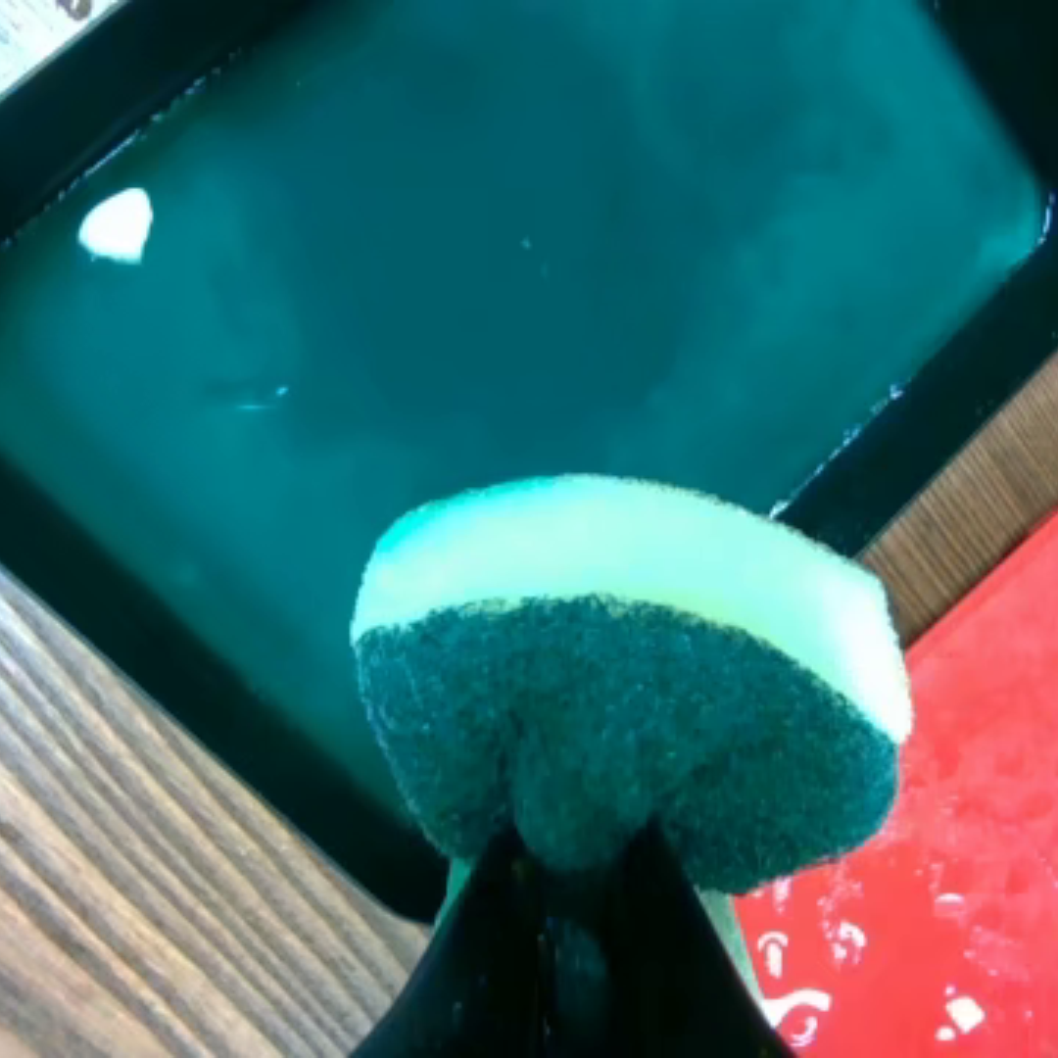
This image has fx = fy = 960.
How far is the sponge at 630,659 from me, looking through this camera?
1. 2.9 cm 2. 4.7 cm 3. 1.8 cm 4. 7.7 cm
4
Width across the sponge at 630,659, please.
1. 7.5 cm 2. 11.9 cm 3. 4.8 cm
3
